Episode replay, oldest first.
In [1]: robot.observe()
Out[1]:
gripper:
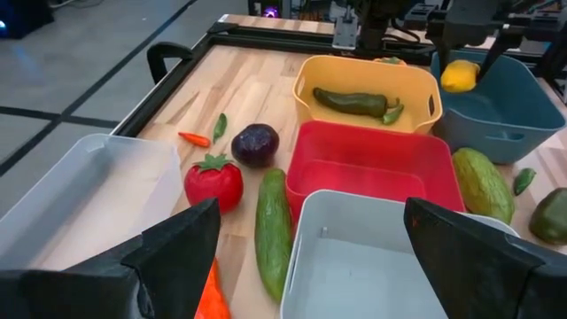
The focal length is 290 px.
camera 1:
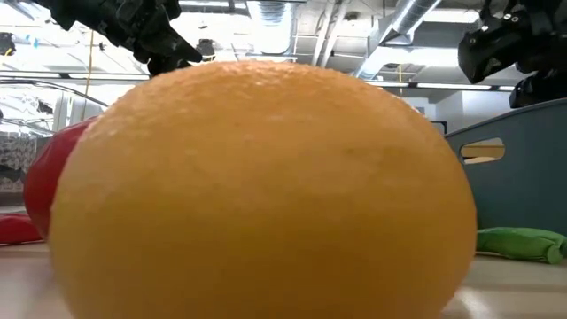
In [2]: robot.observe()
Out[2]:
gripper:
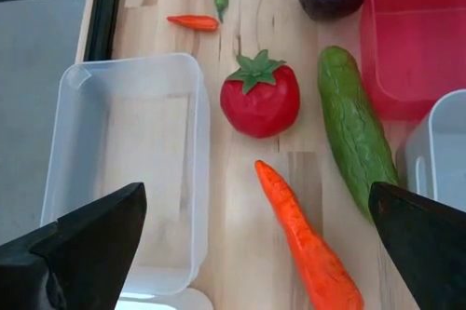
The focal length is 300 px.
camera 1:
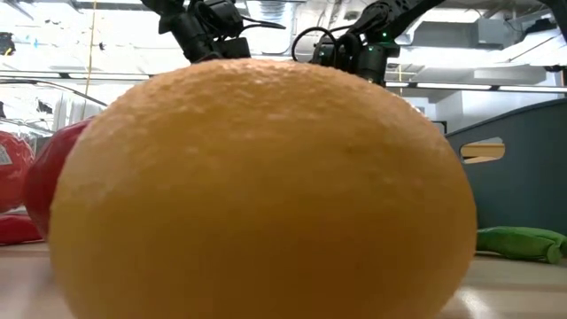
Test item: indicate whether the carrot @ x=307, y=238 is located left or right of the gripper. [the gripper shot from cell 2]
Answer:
right
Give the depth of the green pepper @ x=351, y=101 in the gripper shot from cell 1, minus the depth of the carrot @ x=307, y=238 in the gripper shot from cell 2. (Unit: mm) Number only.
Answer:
248
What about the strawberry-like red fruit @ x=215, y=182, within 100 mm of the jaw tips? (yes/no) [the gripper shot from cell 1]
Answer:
No.
